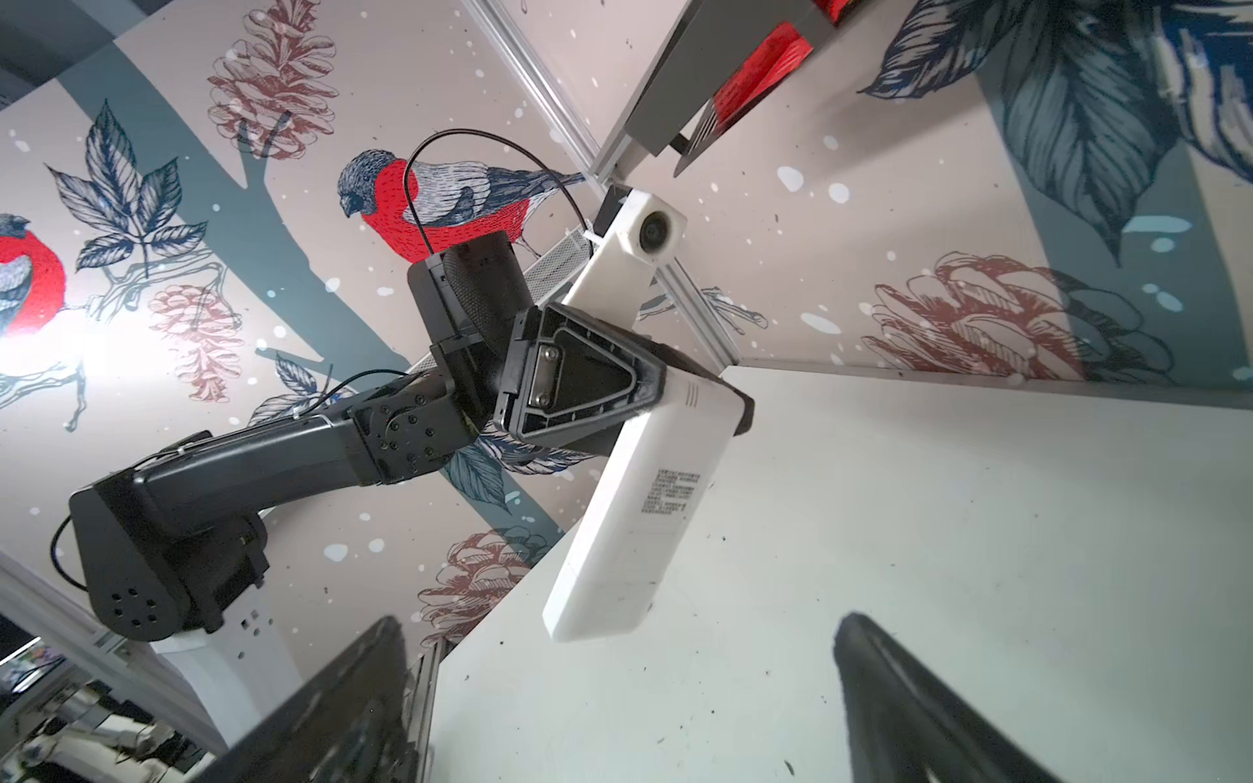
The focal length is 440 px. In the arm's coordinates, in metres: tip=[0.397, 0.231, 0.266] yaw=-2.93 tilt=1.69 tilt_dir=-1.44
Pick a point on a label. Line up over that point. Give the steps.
Label: pixel (672, 487)
Where the gripper would land: below the picture
Gap right in the picture ≈ 0.005 m
Gap up in the picture ≈ 0.097 m
Picture right, in the arm's axes = (cos(yaw), sin(yaw)) = (cos(-2.93), sin(-2.93)) = (-0.978, -0.210)
Picture up, in the arm's axes = (-sin(yaw), cos(yaw)) = (0.210, -0.978)
Move = gap right × picture right + gap up × picture up = 0.005 × (-0.978, -0.210) + 0.097 × (0.210, -0.978) = (0.015, -0.096) m
New position = tip + move = (0.397, 0.231) + (0.015, -0.096) = (0.412, 0.135) m
Distance to move = √(0.015² + (-0.096)²) = 0.097 m
Lined up to begin with (within 0.02 m)? 0.097 ≥ 0.02, so no
